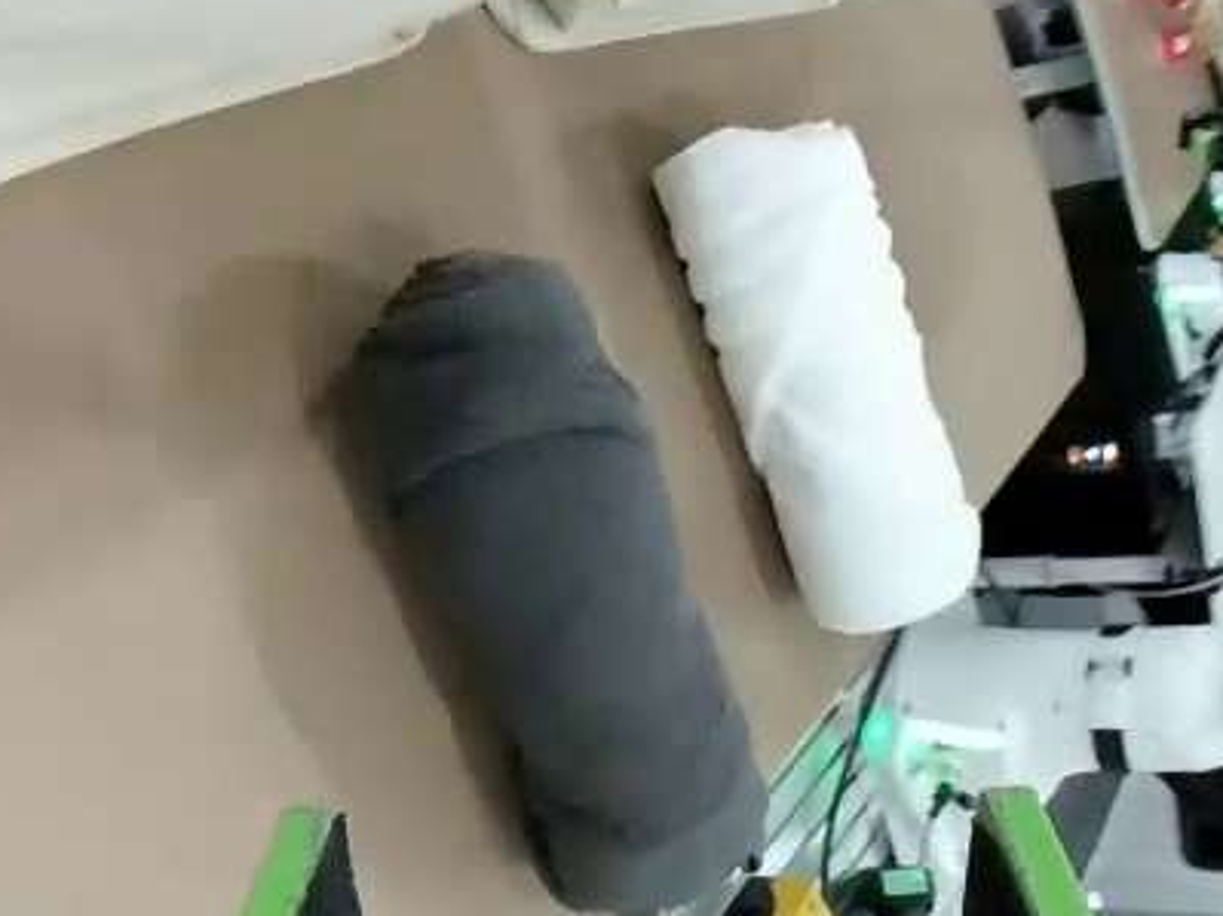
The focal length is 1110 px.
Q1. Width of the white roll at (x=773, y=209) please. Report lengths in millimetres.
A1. 82

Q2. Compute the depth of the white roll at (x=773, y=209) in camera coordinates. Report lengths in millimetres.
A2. 405

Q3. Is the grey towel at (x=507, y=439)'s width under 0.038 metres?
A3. No.

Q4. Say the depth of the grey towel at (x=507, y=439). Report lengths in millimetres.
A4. 281

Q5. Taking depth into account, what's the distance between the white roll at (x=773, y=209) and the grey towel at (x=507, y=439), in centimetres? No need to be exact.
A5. 18

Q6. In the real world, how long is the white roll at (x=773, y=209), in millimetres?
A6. 210

